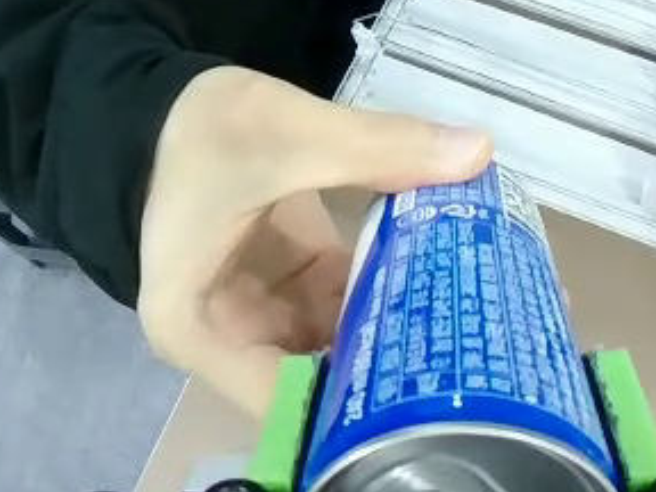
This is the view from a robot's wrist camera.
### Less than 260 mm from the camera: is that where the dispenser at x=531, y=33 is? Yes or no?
No

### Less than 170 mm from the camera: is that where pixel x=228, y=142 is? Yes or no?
No

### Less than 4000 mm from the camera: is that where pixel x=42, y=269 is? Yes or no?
Yes

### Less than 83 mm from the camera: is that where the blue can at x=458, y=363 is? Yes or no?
No

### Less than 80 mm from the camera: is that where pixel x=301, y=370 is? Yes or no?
No

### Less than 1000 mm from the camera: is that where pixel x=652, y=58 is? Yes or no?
Yes

